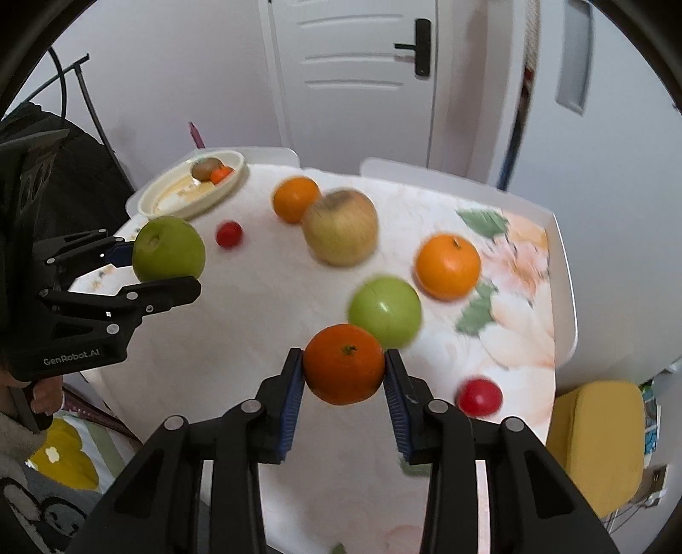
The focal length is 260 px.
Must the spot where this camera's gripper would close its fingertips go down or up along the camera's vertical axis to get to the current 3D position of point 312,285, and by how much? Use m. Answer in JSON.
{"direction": "up", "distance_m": 0.041}

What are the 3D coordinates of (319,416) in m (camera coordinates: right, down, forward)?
(-0.015, 0.088, 0.170)

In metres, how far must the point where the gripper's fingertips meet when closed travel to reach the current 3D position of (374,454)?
0.079

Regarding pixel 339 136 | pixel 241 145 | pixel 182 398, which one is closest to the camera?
pixel 182 398

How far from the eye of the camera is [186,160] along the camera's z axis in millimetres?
420

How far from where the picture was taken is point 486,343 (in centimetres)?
19.2

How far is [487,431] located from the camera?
0.210ft

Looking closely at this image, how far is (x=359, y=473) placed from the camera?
0.468ft

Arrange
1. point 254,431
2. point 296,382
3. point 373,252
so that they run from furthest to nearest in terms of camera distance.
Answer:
point 373,252
point 296,382
point 254,431

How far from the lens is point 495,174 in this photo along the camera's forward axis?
0.315 metres

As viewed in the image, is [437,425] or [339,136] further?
[339,136]

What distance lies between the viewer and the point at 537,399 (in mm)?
151

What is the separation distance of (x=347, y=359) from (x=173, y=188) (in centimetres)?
48.8

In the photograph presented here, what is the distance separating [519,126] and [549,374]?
31.0cm

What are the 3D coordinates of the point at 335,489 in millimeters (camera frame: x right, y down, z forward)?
(-4, 131, 137)

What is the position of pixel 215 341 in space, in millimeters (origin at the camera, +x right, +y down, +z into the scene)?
(-111, 45, 209)

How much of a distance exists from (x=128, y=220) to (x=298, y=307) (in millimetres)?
678

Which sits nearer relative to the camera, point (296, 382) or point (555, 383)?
point (296, 382)

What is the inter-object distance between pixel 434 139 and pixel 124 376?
1256mm

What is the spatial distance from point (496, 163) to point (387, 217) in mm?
199

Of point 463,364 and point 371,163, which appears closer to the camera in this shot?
point 463,364

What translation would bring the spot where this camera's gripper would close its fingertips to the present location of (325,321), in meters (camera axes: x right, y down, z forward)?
(-0.014, -0.011, 0.088)

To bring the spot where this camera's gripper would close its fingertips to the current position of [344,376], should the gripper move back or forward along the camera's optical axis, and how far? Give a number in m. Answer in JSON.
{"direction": "back", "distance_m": 0.032}

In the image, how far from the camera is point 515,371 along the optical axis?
17.3 cm

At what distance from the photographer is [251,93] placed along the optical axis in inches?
36.70

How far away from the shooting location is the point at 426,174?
297mm

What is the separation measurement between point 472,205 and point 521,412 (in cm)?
24.9
